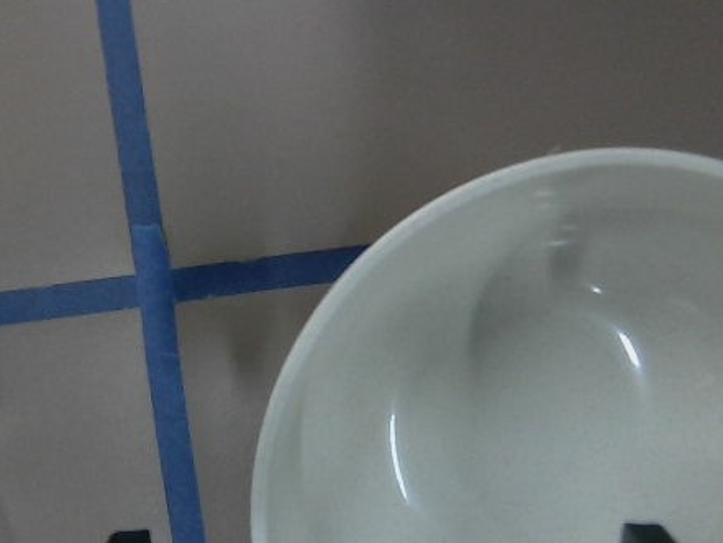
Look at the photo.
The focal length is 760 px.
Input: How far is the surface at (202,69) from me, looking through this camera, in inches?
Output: around 7.7 in
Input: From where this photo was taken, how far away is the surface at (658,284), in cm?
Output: around 20.7 cm
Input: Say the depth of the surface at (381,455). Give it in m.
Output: around 0.208 m
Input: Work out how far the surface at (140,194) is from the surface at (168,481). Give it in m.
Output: around 0.079 m
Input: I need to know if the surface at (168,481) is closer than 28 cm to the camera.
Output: yes
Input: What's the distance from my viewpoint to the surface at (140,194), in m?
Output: around 0.199 m
